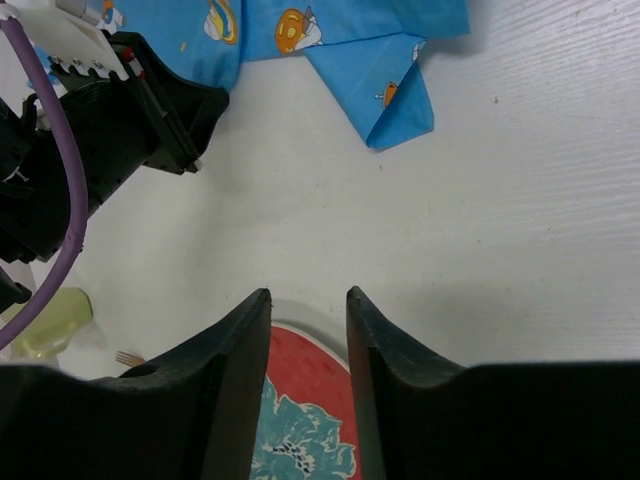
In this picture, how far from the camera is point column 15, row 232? Approximately 21.5 centimetres.
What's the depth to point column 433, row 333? 29.2 centimetres from the camera.
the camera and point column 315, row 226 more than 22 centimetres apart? Yes.
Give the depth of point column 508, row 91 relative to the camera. Roughly 23.2 centimetres.
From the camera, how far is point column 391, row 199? About 28.8 centimetres from the camera.
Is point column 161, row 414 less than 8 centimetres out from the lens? Yes.
